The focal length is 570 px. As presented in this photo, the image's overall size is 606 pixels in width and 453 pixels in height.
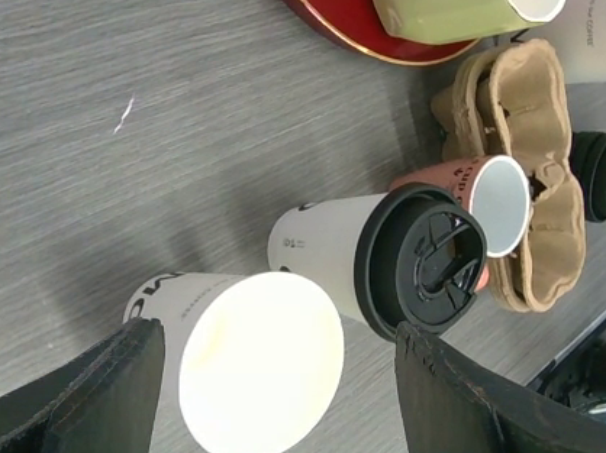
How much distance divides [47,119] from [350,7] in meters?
0.222

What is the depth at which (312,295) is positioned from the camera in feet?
0.885

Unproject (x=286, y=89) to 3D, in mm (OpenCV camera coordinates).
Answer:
(-11, -92, 387)

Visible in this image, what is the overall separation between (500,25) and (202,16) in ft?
0.600

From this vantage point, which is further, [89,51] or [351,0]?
[351,0]

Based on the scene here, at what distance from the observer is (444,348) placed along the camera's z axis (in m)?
0.116

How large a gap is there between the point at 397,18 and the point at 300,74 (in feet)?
0.260

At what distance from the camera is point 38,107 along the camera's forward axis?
0.295 m

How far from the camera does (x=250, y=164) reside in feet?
1.224

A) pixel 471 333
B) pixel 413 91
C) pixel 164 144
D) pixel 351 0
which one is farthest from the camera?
pixel 471 333

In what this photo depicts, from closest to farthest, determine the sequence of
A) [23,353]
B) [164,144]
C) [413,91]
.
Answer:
[23,353] → [164,144] → [413,91]

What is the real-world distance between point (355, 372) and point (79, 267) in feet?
0.752

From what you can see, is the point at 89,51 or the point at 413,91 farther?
the point at 413,91

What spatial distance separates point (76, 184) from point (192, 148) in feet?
0.240

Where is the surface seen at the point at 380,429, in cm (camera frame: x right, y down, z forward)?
(6.4, 16.7, 46.0)

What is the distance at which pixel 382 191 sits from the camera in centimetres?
44.5

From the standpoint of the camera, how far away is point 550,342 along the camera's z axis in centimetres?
60.8

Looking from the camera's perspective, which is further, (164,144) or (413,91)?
(413,91)

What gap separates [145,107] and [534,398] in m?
0.287

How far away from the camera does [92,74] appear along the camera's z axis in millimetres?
310

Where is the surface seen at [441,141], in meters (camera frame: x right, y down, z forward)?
(0.115, -0.071, 0.483)

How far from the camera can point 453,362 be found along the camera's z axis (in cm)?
10.8

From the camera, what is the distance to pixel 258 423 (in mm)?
255
